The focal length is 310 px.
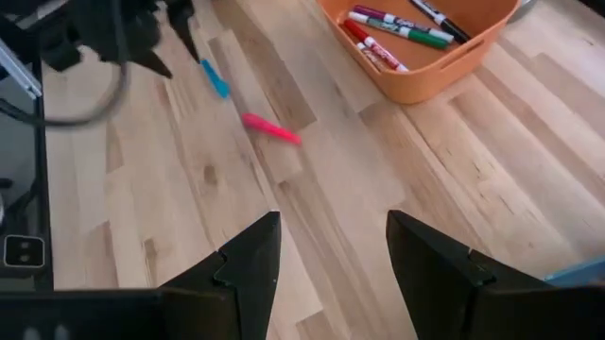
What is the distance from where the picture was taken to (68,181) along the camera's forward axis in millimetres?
456

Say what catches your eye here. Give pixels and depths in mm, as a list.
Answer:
- pink marker [272, 128]: 383 mm

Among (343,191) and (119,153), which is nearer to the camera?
(343,191)

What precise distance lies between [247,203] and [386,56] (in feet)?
0.798

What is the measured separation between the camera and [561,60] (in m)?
0.322

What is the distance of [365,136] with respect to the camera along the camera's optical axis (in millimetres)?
354

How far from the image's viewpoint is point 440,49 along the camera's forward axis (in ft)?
1.183

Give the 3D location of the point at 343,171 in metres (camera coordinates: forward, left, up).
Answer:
(0.346, -0.039, -0.001)

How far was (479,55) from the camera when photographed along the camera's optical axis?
1.023 feet

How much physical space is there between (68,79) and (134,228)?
353 millimetres

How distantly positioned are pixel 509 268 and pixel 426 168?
0.885 ft

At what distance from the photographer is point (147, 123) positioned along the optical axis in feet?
1.495

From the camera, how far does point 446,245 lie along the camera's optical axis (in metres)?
0.078

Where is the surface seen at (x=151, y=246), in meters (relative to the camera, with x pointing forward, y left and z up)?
(0.377, 0.194, -0.095)

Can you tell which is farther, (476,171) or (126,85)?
(126,85)

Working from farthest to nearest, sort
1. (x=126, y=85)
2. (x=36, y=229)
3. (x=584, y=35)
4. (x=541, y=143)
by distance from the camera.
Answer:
(x=126, y=85) > (x=36, y=229) > (x=584, y=35) > (x=541, y=143)

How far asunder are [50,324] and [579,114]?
403 mm

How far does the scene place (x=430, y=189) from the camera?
31.4 centimetres
